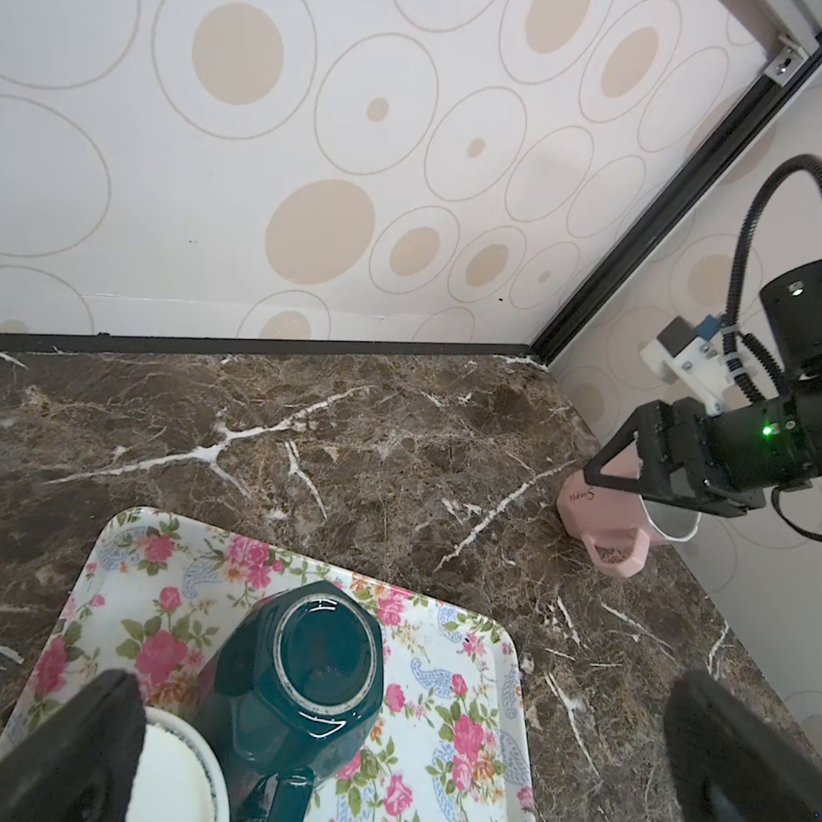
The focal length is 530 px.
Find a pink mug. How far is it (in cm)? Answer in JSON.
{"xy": [618, 522], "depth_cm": 48.6}
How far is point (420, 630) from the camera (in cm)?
38.8
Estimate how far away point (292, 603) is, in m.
0.232
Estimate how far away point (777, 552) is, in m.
0.609
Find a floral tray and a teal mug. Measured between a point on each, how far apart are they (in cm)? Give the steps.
Floral tray: pixel (428, 804), depth ≈ 31.8 cm
Teal mug: pixel (290, 684), depth ≈ 21.2 cm
Offset across the image ≈ 13.4 cm
Depth offset = 31.8 - 21.2 = 10.6 cm
Straight-line distance = √(offset across the image² + depth offset²) = √(13.4² + 10.6²) = 17.1 cm
